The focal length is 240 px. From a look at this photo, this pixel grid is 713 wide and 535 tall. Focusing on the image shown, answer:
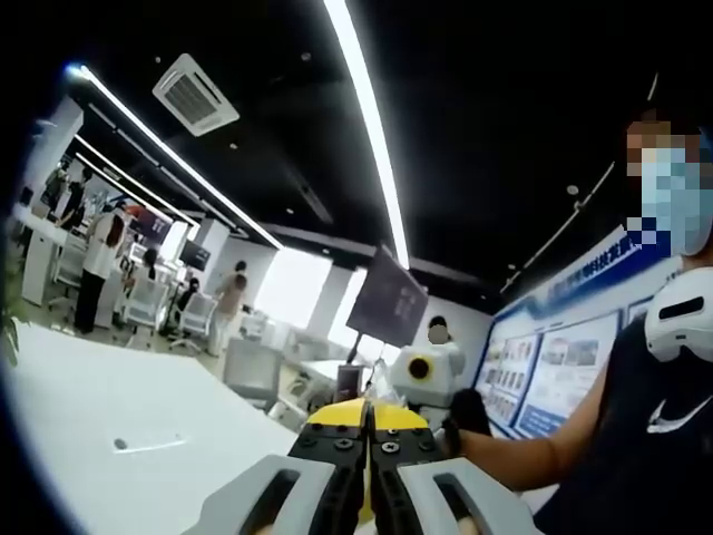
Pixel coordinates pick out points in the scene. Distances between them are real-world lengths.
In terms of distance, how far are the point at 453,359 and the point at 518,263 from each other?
335.5 centimetres

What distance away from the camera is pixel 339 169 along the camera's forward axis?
2422 mm

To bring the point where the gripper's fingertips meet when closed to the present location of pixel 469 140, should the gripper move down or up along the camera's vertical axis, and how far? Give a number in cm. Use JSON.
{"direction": "up", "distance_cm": 123.8}

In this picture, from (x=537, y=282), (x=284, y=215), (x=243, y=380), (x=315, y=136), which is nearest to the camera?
(x=243, y=380)

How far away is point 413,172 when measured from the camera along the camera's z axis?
6.819 feet

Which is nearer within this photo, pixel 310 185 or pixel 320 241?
pixel 310 185

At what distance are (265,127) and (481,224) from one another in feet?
8.64

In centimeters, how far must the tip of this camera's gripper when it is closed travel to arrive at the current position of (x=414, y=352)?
13.0

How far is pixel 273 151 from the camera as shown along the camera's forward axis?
223.8 cm

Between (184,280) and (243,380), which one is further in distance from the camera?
(184,280)

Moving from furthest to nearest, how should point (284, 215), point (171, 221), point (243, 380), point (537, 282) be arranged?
1. point (171, 221)
2. point (284, 215)
3. point (537, 282)
4. point (243, 380)

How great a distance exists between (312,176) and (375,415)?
306.9 centimetres

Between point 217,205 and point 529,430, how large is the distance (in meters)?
6.71

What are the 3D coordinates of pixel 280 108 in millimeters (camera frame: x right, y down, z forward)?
(-802, -1666, 1551)

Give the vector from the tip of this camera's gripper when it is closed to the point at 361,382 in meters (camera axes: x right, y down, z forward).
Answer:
(-0.033, 0.427, 1.048)

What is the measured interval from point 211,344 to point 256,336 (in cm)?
126.9

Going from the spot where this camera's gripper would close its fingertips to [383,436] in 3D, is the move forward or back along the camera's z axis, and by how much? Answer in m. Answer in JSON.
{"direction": "back", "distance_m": 0.047}

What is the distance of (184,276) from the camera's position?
2.77 meters

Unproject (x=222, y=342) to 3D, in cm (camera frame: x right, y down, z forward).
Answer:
(-233.3, 81.6, 318.9)

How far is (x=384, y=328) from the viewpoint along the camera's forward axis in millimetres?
1049

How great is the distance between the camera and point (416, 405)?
24.1cm

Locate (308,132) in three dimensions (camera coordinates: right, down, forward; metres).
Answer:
(-0.589, -1.561, 1.868)

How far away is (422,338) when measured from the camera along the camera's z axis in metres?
4.42

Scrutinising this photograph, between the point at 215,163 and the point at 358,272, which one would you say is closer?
the point at 215,163

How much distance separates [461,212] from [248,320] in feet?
13.02

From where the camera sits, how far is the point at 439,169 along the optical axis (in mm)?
1923

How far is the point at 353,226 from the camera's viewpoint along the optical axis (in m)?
3.76
